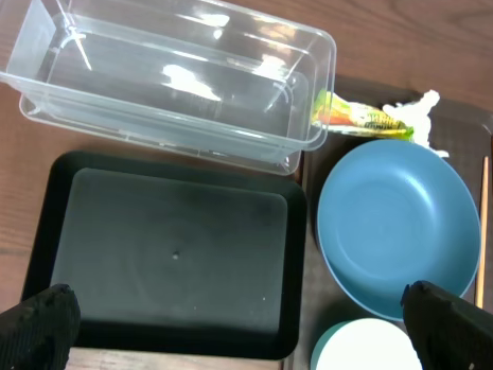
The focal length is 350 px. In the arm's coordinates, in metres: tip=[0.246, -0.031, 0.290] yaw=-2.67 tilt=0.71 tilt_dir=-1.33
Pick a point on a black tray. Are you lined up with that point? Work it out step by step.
Black tray: at (170, 241)
Where the gripper would land if lowered straight down: (184, 270)
Offset right in the image ≈ -0.017 m
Offset up in the image ≈ 0.032 m
Image right, in the arm's axes = (cos(yaw), sin(yaw)) = (cos(-2.67), sin(-2.67)) = (-0.891, -0.454)
Image up, in the arm's axes = (-sin(yaw), cos(yaw)) = (0.454, -0.891)
Move = offset right · image right + offset up · image up = -0.017 · (-0.891, -0.454) + 0.032 · (0.454, -0.891) = (0.030, -0.021) m
Target = tip + move = (0.246, -0.031) + (0.030, -0.021) = (0.276, -0.052) m
Distance to move = √(0.030² + (-0.021)²) = 0.037 m
Lined up (within 0.02 m)? 0.037 ≥ 0.02, so no
